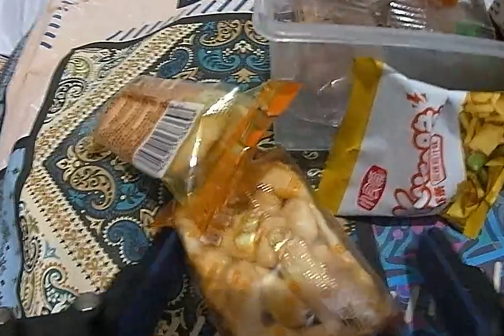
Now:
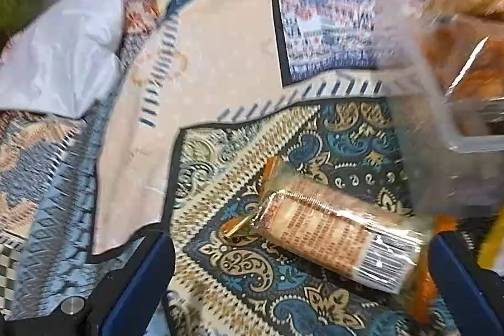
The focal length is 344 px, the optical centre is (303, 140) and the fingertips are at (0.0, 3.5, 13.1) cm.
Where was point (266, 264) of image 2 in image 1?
[111, 182]
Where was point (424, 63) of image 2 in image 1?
out of view
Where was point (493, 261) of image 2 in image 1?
[340, 194]
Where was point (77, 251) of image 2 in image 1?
out of view
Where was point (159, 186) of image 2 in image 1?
[37, 103]
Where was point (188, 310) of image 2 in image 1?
[30, 220]
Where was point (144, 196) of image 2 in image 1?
[26, 113]
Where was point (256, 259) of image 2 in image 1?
[103, 176]
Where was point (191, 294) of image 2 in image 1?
[35, 205]
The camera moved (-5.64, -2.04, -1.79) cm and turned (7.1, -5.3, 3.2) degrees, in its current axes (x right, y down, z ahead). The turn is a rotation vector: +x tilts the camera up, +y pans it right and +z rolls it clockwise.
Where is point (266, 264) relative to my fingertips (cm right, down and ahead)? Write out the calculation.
Match in image 1: (111, 182)
Lens distortion: too large to triangulate
Depth by eye ≈ 16.3 cm
Right of the camera ≈ -1.9 cm
Down from the camera ≈ 6.2 cm
From the fingertips = (right, down, depth) - fingertips = (-1.9, 6.2, 16.3) - (0.0, 3.5, 13.1) = (-1.9, 2.7, 3.2) cm
Between the fingers? no
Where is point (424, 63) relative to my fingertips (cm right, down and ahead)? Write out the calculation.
Match in image 1: out of view, so can't triangulate
Depth by eye ≈ 13.9 cm
Right of the camera ≈ 5.2 cm
Down from the camera ≈ -3.3 cm
From the fingertips = (right, down, depth) - fingertips = (5.2, -3.3, 13.9) - (0.0, 3.5, 13.1) = (5.2, -6.8, 0.8) cm
Between the fingers? no
